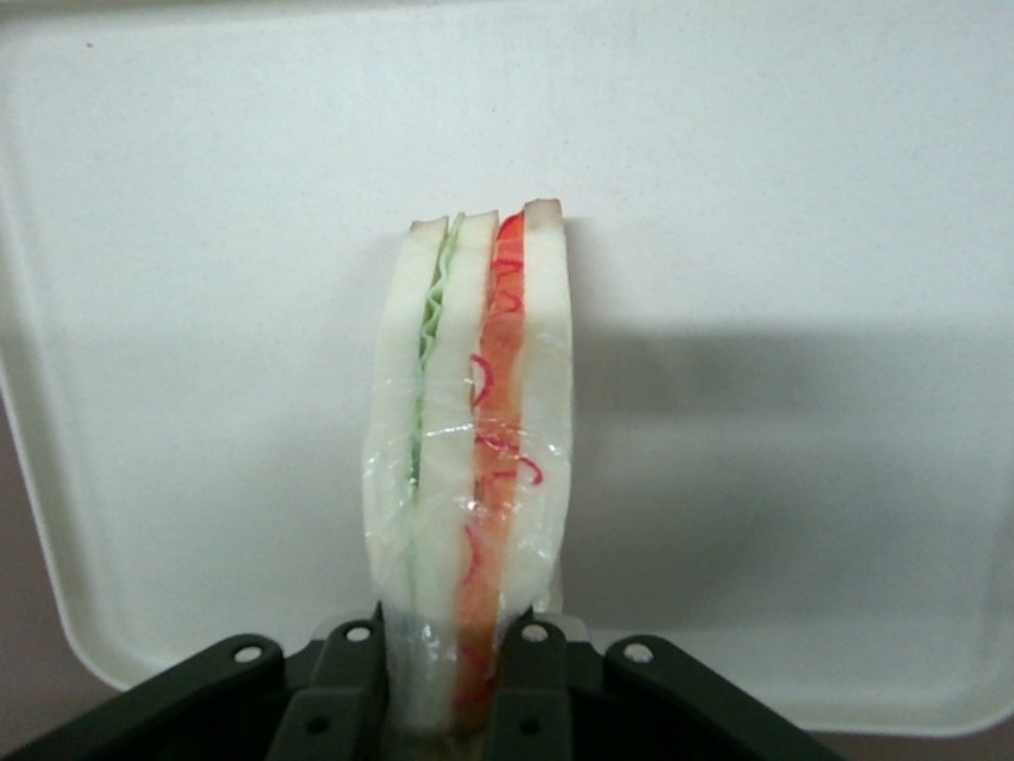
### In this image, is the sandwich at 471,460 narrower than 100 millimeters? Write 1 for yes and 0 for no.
1

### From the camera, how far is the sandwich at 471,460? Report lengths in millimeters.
approx. 145 millimeters

